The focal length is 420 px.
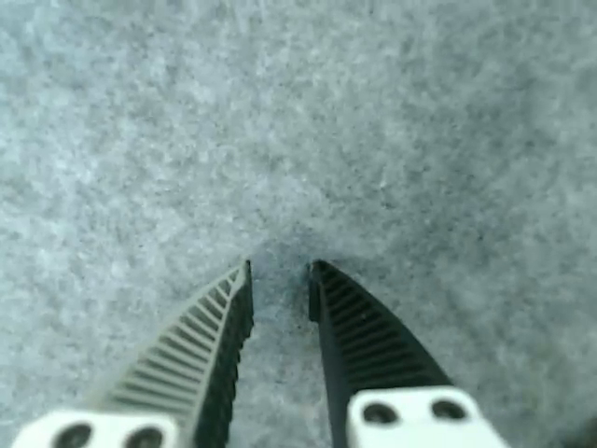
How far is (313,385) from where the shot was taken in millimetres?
155

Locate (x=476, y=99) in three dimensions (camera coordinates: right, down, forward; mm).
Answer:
(54, -35, 123)

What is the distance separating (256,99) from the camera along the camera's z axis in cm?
12.3

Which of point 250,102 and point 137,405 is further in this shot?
point 250,102

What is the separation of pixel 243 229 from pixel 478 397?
0.107 m

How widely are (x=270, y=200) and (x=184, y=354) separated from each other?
54mm

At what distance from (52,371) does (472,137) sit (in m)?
0.161

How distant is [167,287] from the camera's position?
0.143m

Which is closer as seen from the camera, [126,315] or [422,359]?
[422,359]

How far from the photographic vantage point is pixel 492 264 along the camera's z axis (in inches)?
5.45

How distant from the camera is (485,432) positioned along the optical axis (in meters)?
0.074

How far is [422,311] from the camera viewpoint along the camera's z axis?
0.486 ft

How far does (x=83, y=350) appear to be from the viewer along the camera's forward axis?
0.493 feet

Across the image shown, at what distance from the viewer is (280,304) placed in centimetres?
14.7

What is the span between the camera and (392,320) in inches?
4.19

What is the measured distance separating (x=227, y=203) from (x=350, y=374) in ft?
0.211

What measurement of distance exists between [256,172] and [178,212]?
2.8cm

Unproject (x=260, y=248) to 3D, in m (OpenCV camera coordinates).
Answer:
(-0.009, 0.009, 0.137)

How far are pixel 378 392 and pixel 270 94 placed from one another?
0.084 metres

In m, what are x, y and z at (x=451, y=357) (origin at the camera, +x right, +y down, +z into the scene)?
(0.058, 0.049, 0.153)
